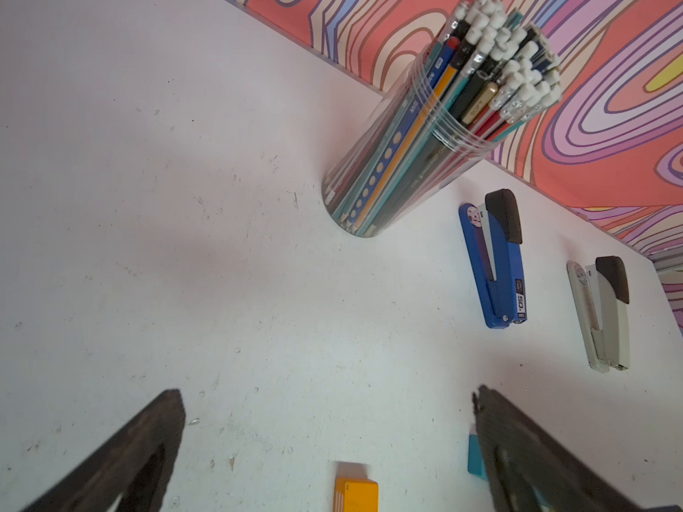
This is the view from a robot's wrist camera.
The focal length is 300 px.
Input: How far laterally do the gripper fingers have to travel to be aligned with the yellow block at x=356, y=494?
Options: left: 21mm | right: 21mm
Output: right: 21mm
Input: How far left or right should I steer the arm to line up with the pencil cup?
Options: left: 62mm | right: 62mm
Output: right: 62mm
Input: From the wrist camera, does the blue stapler at x=489, y=223 show up left or right of the gripper?
Options: right | left
Output: right
Input: Tell me whether the jaws would still fall short of the blue stapler at x=489, y=223 once pushed 200mm along their axis.
Options: No | Yes
Output: Yes
